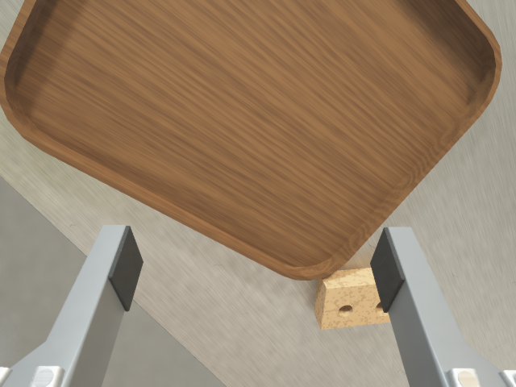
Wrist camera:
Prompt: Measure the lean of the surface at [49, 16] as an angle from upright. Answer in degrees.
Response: 90

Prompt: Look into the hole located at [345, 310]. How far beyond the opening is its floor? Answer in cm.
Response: 0.9

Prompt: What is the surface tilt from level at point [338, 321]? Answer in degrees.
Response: 0

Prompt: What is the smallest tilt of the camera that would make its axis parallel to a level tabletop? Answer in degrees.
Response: 63

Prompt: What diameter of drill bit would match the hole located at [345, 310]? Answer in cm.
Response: 1.3

